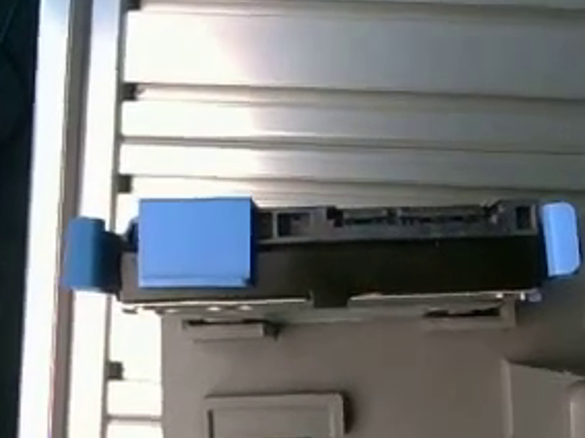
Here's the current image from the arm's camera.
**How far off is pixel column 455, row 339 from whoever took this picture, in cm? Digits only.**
33

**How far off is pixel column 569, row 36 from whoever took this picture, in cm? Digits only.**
35

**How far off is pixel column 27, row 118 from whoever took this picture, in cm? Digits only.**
122

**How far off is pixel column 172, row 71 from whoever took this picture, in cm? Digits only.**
36

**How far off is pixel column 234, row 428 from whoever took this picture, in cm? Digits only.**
33

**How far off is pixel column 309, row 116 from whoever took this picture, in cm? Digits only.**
35

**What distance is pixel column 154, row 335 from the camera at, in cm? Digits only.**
35

